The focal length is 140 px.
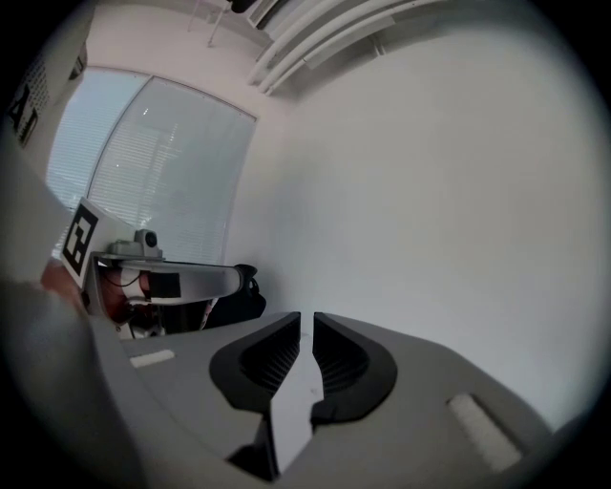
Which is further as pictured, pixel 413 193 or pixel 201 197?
pixel 201 197

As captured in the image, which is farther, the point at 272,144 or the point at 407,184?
the point at 272,144

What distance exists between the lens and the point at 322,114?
33.56 inches

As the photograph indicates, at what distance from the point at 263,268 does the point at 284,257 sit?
28.2 centimetres

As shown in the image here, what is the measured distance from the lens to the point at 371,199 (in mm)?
541

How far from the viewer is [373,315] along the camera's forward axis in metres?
0.467

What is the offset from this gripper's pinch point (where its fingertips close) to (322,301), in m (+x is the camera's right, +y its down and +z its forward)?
(0.081, 0.224, 0.542)

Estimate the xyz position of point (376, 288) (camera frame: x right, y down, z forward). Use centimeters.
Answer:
(25.4, 16.8, 48.0)

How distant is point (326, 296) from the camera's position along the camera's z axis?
2.082 feet

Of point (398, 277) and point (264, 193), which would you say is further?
point (264, 193)

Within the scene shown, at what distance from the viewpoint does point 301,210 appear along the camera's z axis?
0.853m

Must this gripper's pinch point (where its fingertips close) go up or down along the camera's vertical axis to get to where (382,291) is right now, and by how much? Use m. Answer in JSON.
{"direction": "down", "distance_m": 0.122}

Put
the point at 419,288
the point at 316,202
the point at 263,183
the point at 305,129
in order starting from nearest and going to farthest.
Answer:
the point at 419,288 < the point at 316,202 < the point at 305,129 < the point at 263,183

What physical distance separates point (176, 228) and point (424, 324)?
138.4 cm

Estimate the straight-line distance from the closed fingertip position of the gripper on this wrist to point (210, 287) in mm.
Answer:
76

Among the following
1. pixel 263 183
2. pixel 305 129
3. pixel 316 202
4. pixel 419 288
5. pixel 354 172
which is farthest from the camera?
pixel 263 183

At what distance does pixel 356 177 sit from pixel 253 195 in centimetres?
88.1

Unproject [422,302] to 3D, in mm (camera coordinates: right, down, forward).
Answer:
(363, 187, 362)

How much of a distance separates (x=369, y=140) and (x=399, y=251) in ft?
1.722

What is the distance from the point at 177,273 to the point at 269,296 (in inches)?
38.20

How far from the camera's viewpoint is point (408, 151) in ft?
1.436

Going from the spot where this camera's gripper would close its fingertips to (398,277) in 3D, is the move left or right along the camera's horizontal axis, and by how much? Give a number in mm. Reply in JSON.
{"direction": "right", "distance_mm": 317}

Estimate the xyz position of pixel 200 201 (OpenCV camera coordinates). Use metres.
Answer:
(-0.769, -0.293, 0.886)

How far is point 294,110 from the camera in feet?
3.852

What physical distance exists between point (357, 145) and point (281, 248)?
2.449ft

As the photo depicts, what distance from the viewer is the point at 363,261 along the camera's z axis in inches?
21.12

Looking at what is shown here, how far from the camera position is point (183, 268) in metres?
0.096
